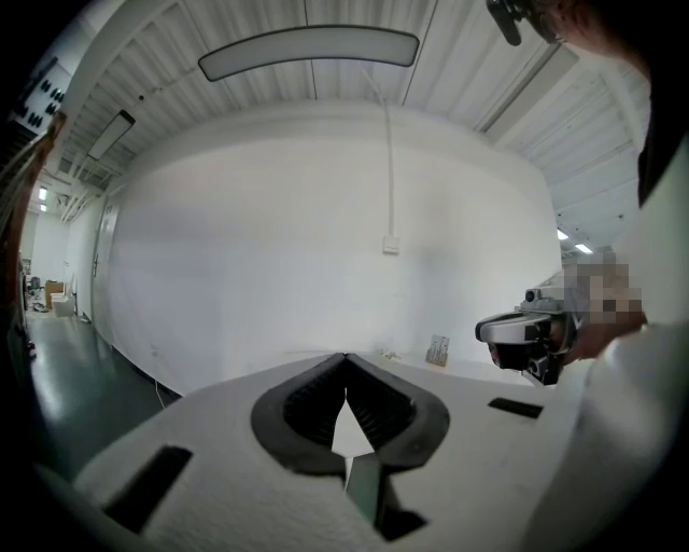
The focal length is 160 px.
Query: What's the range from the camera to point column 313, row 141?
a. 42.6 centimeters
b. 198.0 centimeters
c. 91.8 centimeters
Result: c
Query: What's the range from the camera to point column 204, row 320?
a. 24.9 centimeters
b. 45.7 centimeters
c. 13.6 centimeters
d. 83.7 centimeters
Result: d
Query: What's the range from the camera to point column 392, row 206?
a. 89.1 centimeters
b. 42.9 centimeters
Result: a
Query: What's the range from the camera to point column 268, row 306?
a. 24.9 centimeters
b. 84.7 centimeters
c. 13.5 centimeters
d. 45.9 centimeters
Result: b
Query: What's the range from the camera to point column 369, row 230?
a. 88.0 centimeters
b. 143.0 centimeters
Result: a
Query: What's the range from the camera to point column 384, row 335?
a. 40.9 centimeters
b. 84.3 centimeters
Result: b
